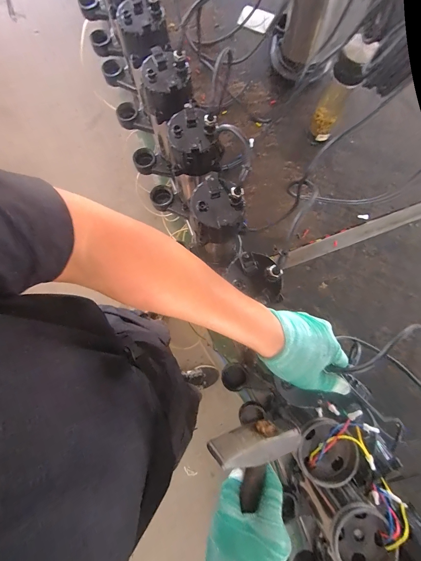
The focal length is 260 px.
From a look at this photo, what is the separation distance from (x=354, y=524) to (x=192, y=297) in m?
0.433

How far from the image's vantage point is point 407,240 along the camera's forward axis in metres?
0.627

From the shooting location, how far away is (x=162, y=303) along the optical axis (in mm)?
272

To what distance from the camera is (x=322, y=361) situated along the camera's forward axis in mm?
320

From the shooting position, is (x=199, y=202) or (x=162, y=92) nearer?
(x=199, y=202)

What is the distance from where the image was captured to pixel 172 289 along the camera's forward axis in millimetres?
260

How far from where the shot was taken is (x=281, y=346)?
316 mm

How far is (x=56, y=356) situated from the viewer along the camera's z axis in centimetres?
21.0

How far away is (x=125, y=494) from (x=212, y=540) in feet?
0.489

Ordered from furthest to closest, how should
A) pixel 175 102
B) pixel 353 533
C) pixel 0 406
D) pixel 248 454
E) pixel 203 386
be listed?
pixel 203 386
pixel 175 102
pixel 353 533
pixel 248 454
pixel 0 406

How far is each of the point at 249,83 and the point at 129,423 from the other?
0.832 m

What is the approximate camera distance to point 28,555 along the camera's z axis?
0.144 meters

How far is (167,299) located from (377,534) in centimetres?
47.8

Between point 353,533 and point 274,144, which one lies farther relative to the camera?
point 274,144

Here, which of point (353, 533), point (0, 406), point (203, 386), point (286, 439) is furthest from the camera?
point (203, 386)

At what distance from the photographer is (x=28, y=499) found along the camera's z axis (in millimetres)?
151

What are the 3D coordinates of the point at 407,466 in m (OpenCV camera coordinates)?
(0.381, 0.362, 0.504)

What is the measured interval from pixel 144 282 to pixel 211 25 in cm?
88.4

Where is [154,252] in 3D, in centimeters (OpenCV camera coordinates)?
(-5.2, -2.6, 24.0)

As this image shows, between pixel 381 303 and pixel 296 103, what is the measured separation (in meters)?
0.550

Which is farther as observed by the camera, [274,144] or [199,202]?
[274,144]

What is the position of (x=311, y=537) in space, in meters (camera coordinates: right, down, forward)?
(0.198, 0.503, 0.507)

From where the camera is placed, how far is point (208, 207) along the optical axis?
40.5 centimetres
